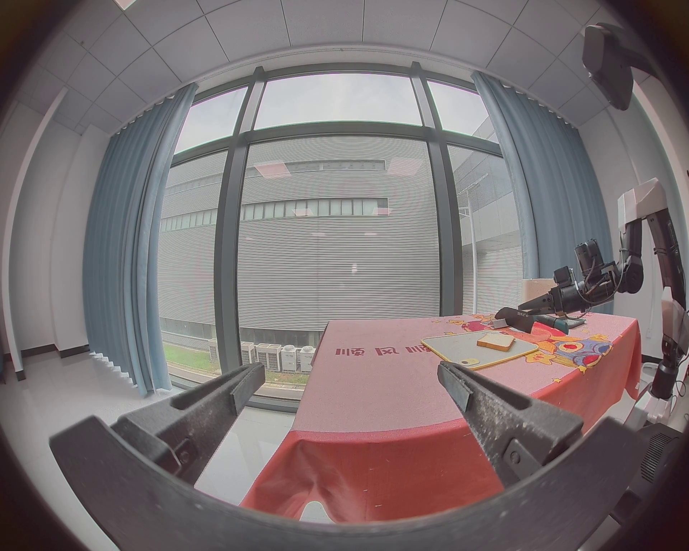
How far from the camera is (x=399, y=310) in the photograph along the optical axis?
1.163 m

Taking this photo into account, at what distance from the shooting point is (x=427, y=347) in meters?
0.412

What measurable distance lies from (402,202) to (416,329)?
90.7 centimetres

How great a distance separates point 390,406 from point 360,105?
1841 mm

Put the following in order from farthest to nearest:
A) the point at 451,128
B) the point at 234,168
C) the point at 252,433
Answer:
the point at 451,128, the point at 234,168, the point at 252,433

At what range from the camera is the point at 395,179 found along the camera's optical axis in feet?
3.857

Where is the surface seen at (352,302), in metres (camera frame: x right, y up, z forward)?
(0.048, -0.181, 1.168)

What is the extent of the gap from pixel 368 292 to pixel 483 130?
1772 mm

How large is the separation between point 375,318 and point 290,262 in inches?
25.63

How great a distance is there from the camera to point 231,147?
103.1cm

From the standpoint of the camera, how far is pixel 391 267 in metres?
1.167

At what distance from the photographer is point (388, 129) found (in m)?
1.141

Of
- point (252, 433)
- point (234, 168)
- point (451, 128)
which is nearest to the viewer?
point (252, 433)

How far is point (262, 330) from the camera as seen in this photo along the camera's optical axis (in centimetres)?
117.6

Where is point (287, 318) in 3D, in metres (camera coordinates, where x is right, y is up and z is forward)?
(-0.375, -0.292, 1.173)

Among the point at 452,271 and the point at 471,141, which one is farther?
the point at 471,141

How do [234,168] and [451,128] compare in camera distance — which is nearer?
[234,168]

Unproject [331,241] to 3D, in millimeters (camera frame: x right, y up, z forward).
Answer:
(-84, 204, 1173)

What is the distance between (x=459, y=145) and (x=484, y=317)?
1309 mm

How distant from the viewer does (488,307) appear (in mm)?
1113

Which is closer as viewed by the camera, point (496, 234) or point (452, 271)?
point (452, 271)

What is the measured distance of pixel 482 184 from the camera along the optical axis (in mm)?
1135

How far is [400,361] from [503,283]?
4.232 feet
